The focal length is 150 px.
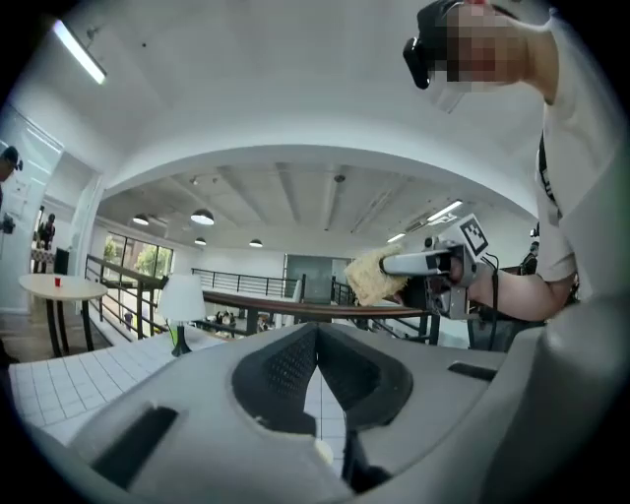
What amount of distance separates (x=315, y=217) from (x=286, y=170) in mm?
2988

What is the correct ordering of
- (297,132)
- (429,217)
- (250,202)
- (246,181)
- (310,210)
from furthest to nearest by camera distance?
(310,210)
(250,202)
(246,181)
(429,217)
(297,132)

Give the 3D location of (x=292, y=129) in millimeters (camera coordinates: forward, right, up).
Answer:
(1084, -196, 1051)

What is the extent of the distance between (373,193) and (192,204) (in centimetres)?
627.1

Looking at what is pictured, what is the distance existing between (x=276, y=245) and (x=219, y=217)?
2908 mm

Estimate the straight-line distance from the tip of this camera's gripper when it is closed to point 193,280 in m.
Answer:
0.68

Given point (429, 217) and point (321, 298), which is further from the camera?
point (321, 298)

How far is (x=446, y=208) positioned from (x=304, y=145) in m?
3.71

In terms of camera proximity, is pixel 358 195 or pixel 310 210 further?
pixel 310 210

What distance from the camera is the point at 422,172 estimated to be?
1.18 m

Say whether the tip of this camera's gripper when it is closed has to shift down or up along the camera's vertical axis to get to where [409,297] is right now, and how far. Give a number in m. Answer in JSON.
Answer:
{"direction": "down", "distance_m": 0.032}

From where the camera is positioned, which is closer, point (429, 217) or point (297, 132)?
point (297, 132)

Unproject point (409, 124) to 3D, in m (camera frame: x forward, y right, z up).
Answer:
(1.121, 0.987, 1.310)

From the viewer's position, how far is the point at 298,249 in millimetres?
6881

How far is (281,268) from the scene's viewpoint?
22.202ft

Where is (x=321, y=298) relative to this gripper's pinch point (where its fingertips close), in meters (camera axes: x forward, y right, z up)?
(6.718, 0.279, -2.266)

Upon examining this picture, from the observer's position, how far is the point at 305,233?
23.018 ft

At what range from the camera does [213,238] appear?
6.77 meters

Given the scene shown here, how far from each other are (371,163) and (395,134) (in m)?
0.40

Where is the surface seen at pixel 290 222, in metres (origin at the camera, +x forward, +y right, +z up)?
(6.871, -1.147, 1.263)

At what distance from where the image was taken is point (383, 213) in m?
4.85

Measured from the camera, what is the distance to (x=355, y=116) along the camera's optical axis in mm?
1115

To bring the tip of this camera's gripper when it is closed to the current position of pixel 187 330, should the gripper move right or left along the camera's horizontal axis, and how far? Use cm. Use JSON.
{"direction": "left", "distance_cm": 79.4}

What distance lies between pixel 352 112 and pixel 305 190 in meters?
3.36

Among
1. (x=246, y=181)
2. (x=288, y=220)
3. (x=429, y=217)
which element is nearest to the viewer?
(x=429, y=217)

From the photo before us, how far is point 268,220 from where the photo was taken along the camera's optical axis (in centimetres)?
672.9

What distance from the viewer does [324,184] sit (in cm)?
399.8
